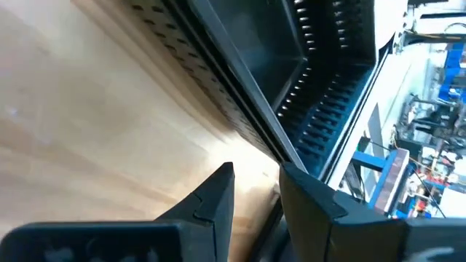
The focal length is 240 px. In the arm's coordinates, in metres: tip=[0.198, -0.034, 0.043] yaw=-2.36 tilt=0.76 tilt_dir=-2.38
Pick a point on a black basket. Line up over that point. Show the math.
Black basket: pixel (277, 55)
Spot straight below the gripper: (186, 134)
Error right in the image ≈ 0.095 m
Error up in the image ≈ 0.044 m
Image right, in the arm's axes = (cos(yaw), sin(yaw)) = (cos(-2.36), sin(-2.36)) = (-0.710, -0.704)
Image up, in the arm's axes = (-sin(yaw), cos(yaw)) = (0.704, -0.710)
Move = error right · image right + error up · image up = 0.095 · (-0.710, -0.704) + 0.044 · (0.704, -0.710) = (-0.036, -0.098) m
Goal = tip + move = (0.198, -0.034) + (-0.036, -0.098) = (0.162, -0.132) m
Distance to move = √((-0.036)² + (-0.098)²) = 0.104 m
Lined up before the move (within 0.02 m)? 0.104 ≥ 0.02, so no
